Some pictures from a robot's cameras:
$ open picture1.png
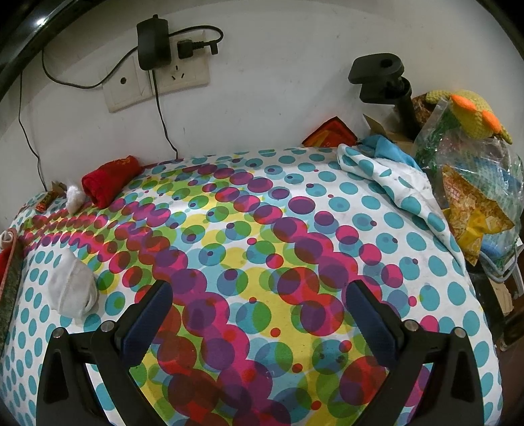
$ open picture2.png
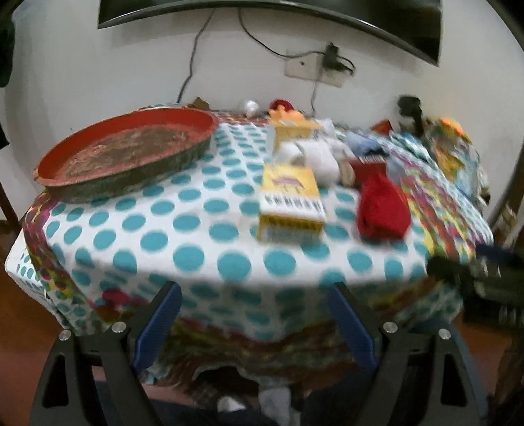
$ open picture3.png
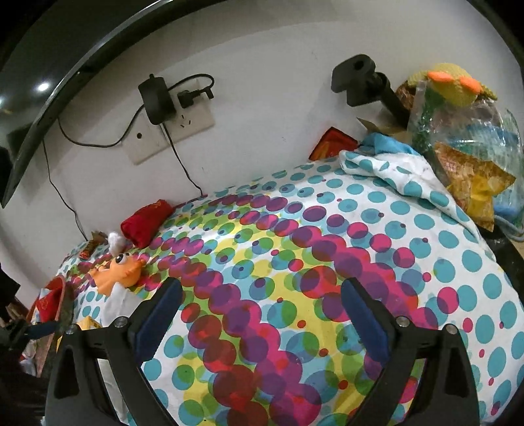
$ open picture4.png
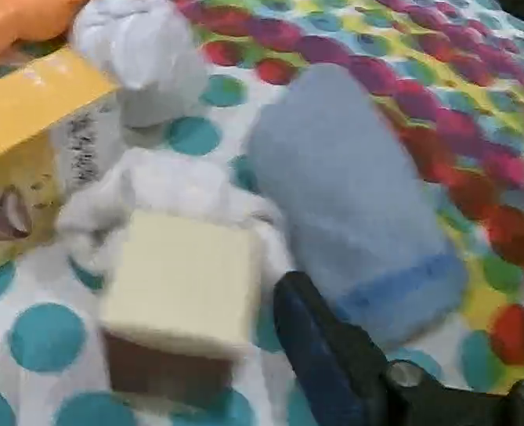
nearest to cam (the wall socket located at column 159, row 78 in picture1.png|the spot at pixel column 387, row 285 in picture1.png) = spot at pixel column 387, row 285 in picture1.png
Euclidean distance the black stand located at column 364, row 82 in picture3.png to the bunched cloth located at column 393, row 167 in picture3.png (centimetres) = 12.0
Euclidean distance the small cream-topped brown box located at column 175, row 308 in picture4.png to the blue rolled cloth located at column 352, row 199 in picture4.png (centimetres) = 7.9
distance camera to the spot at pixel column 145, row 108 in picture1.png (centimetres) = 25.2
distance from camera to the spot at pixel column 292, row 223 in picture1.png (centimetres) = 19.7
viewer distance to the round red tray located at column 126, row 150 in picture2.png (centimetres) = 32.3
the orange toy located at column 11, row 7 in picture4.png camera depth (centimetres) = 18.6
